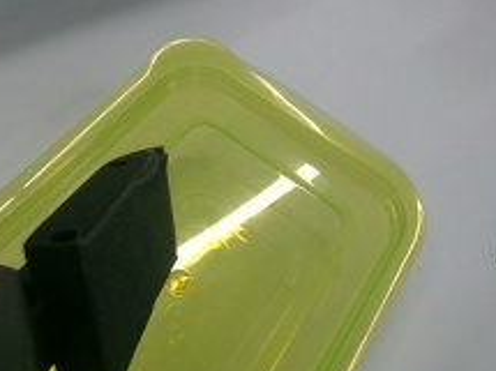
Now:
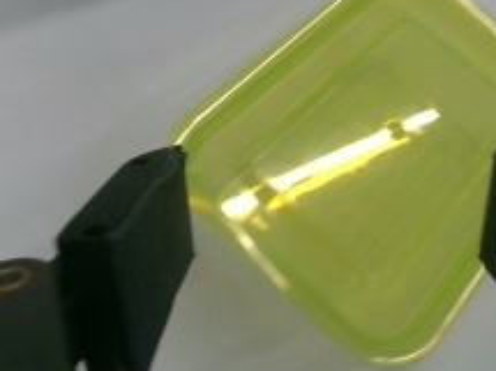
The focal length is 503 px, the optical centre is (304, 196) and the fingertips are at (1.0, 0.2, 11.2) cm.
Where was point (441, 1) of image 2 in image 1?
[241, 92]
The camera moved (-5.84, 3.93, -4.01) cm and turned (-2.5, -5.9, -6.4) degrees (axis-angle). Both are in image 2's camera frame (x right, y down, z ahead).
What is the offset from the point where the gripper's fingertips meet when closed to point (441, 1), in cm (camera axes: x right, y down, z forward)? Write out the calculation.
Same point in image 1: (241, 92)
Lens distortion: small
Corrected for the turn = (241, 92) rotated by (2.5, 5.9, 6.4) degrees = (306, 66)
Disparity in x = 306 - 441 = -135 px
Pixels from centre = 306 - 304 = 2 px
Depth = (focal length · move right - pixels from centre · move ahead) / disparity = (503 · (-5.84) - 2 · (-4.01)) / (-135) = (-2937.52 - (-8.02)) / (-135) = -2929.5 / (-135) = 21.7 cm
Right of the camera = (x - centre x) · depth / focal length = (441 - 304) · 21.7 / 503 = 5.9 cm
Down from the camera = (y - centre y) · depth / focal length = (1 - 196) · 21.7 / 503 = -8.4 cm
From the fingertips = (right, down, depth) - fingertips = (5.9, -8.4, 21.7) - (1.0, 0.2, 11.2) = (4.9, -8.6, 10.5) cm
Between the fingers? no
